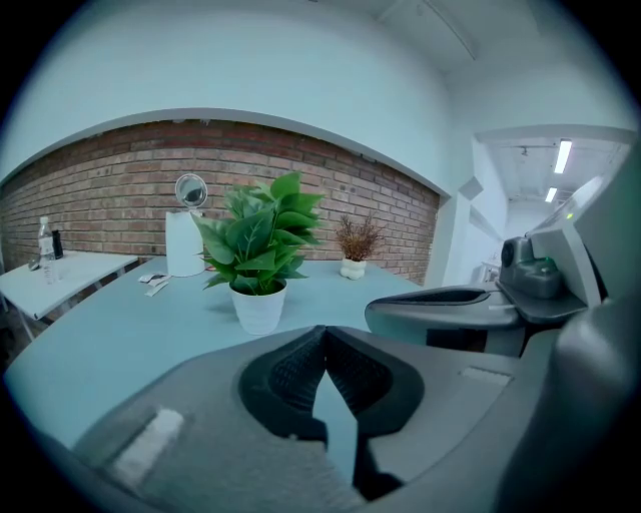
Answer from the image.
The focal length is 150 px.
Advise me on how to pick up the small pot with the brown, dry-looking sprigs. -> Grip the pot itself gently and keep it upright, avoiding the sprigs since they look brittle.
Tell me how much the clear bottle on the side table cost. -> I can't tell what the bottle cost from this photo.
Give the depth of the plant at (259,240) relative to the camera. No need to be exact. Reply in plain English. -> It's 20cm away.
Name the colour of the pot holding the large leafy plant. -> White
